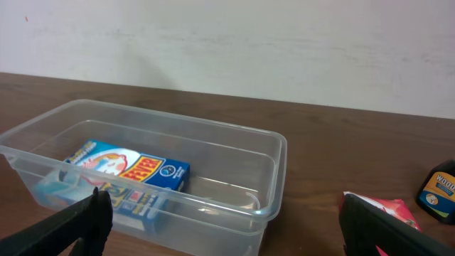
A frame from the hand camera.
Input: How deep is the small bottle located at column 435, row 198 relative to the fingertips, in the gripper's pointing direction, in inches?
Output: Approximately 6 in
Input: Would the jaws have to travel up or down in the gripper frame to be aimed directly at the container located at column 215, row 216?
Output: Down
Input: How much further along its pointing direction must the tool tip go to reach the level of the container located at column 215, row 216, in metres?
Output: Approximately 0.07 m
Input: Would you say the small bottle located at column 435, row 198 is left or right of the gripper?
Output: Right
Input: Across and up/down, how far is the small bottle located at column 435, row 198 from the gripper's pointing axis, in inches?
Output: 11 in to the right, then 5 in down
